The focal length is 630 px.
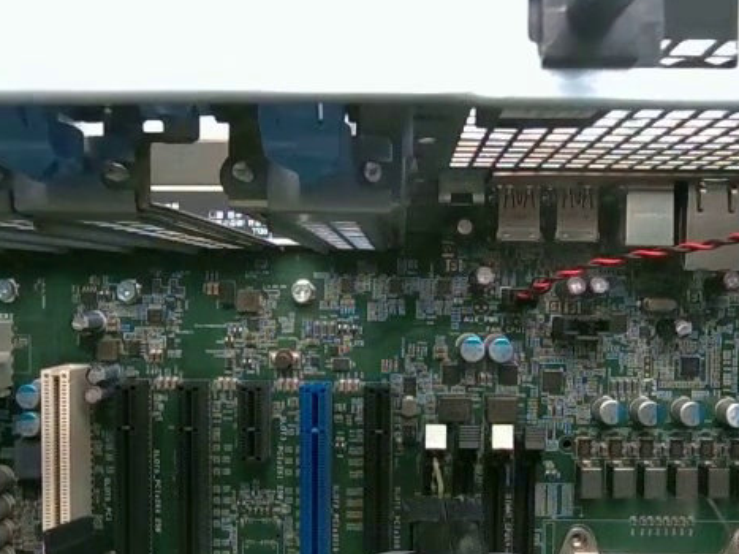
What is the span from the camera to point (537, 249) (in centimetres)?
20.4

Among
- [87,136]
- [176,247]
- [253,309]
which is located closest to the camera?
[87,136]

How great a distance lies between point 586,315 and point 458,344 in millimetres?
43

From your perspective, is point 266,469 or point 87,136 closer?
point 87,136

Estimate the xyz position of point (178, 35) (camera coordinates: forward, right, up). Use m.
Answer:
(0.060, -0.018, 0.022)

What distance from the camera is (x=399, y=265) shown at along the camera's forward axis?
0.209 m

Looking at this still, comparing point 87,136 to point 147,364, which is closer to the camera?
point 87,136

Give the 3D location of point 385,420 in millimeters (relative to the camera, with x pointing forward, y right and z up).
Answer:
(201, 5, -47)

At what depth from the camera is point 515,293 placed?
0.627 feet

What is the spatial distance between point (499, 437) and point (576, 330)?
1.68 inches

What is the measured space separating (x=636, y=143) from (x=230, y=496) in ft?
0.547

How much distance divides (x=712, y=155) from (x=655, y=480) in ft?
0.354

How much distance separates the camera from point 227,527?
21.1 centimetres

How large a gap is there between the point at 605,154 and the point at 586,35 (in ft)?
0.335

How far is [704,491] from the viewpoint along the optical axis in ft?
0.647

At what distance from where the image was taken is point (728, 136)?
131 millimetres

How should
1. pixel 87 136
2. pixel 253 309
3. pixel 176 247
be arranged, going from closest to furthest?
pixel 87 136
pixel 176 247
pixel 253 309

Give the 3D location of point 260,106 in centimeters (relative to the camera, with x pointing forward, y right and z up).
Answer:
(8.6, -1.5, 2.3)

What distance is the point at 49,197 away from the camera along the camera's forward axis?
0.336ft

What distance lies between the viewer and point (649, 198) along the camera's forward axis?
177 millimetres

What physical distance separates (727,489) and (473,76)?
0.640ft

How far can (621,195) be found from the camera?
0.593ft
